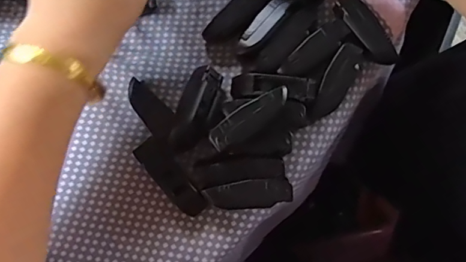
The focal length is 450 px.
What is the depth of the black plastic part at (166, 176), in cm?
28.6
